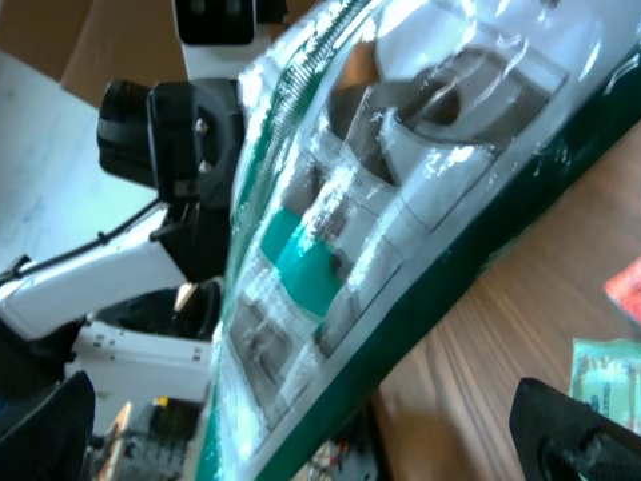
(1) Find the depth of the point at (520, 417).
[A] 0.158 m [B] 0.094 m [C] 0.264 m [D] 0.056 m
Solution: B
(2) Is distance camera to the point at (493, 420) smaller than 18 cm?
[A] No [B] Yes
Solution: A
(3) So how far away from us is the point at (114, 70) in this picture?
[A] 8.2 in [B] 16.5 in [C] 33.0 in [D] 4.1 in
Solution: C
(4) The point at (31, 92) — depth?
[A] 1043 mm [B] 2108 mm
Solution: B
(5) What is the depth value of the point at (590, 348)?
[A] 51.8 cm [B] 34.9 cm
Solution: B
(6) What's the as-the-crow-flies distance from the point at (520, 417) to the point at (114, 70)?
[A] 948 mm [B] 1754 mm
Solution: A
